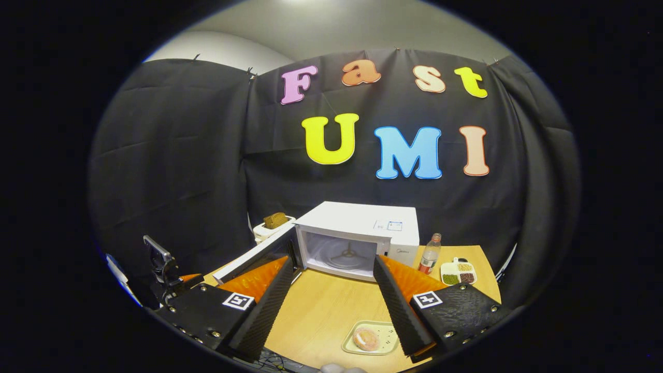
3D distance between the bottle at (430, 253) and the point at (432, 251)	0.009 metres.
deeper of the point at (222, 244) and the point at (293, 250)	The point at (222, 244).
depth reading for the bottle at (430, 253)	0.468 metres.
